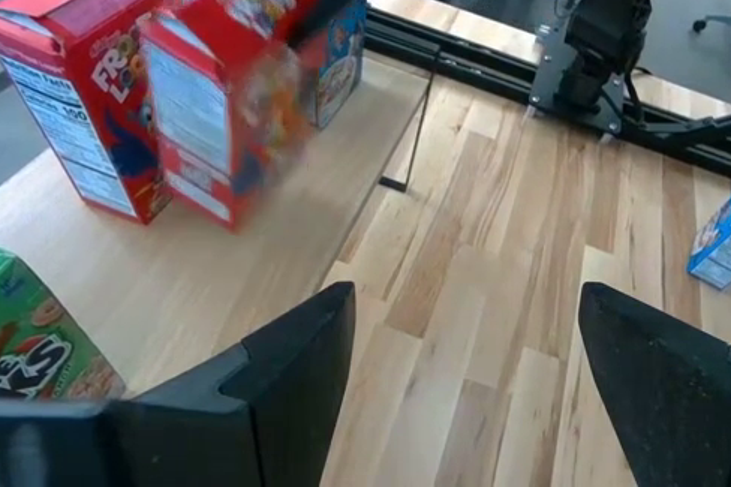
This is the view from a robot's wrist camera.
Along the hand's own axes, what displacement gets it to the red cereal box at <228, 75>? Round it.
Left: 3 in / up: 2 in / forward: 3 in.
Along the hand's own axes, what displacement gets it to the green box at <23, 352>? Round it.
Left: 6 in / down: 2 in / forward: 1 in.
